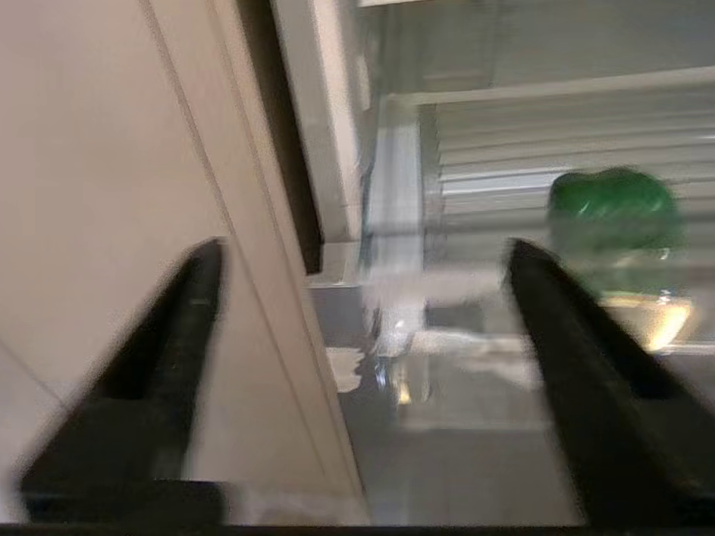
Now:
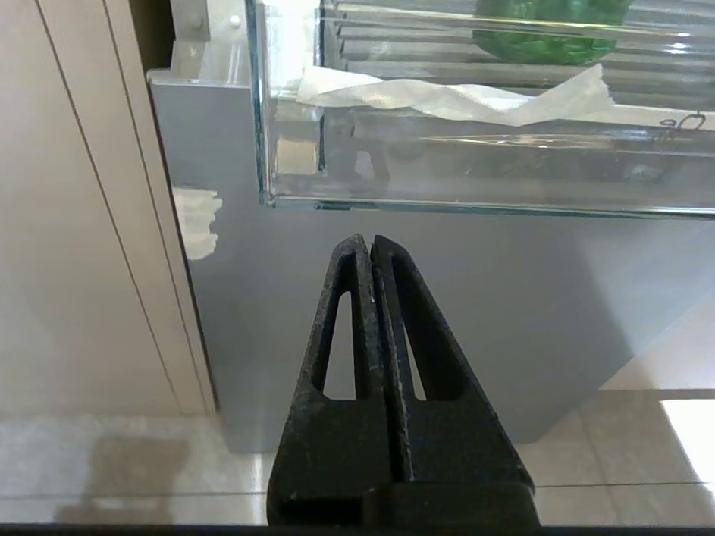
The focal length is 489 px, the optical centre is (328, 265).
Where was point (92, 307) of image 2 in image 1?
[260, 408]
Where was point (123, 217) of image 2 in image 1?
[285, 347]
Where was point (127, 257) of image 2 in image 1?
[288, 373]
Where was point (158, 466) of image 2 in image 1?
out of view
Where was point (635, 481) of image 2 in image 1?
out of view
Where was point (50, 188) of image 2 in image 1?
[233, 330]
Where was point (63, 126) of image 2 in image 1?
[244, 292]
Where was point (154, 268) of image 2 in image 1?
[308, 381]
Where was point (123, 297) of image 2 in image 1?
[284, 401]
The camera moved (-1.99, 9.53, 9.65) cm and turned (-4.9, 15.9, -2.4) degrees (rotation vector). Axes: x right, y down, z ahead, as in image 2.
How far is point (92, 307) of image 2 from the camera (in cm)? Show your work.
Match in image 1: (260, 408)
Lens distortion: small
Without the rotation = (260, 408) rotated by (4.9, -15.9, 2.4) degrees = (110, 367)
Parallax in y = 367 − 307 = 60 px
Pixels from centre = 367 − 265 = 102 px
Depth = (focal length × move down − pixels from centre × move ahead) / parallax = (489 × 9.53 − 102 × 9.65) / 60 = (4660.17 − 984.3) / 60 = 3675.87 / 60 = 61.3 cm
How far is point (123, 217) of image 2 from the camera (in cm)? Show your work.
Match in image 1: (285, 347)
Lens distortion: small
Without the rotation = (285, 347) rotated by (4.9, -15.9, 2.4) degrees = (139, 303)
Parallax in y = 303 − 217 = 86 px
Pixels from centre = 303 − 265 = 38 px
Depth = (focal length × move down − pixels from centre × move ahead) / parallax = (489 × 9.53 − 38 × 9.65) / 86 = (4660.17 − 366.7) / 86 = 4293.47 / 86 = 49.9 cm
